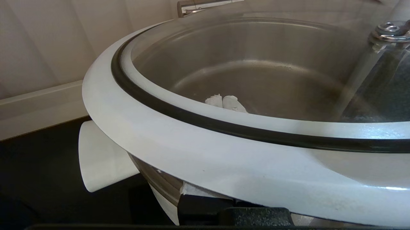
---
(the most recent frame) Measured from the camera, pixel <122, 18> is 0.343 metres away.
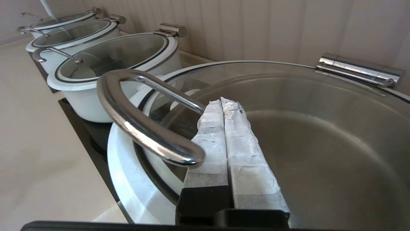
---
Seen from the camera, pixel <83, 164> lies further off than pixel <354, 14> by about 0.087 metres.
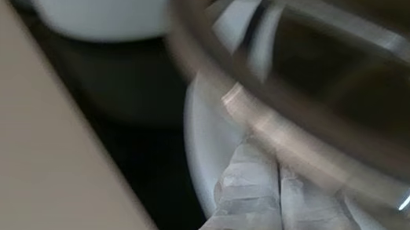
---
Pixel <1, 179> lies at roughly 0.406 metres from the camera.
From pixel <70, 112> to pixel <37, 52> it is 0.135 metres.
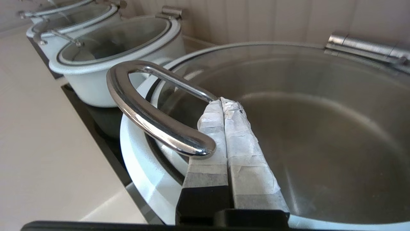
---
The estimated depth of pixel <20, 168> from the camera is 0.395 metres.
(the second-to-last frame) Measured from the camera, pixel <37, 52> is 0.558 metres away.
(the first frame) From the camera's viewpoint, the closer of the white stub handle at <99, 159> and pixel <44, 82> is the white stub handle at <99, 159>.
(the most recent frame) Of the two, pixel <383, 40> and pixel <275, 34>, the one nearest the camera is pixel <383, 40>.
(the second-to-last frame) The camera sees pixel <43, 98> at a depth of 0.483 metres.
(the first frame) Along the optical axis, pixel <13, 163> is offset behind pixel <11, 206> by 0.043 metres.
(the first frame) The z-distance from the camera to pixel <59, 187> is 0.259 metres.
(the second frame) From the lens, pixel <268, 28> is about 0.448 metres away.
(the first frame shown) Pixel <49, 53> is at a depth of 0.332 metres.
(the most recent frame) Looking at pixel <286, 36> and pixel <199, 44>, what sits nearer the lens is pixel <286, 36>.
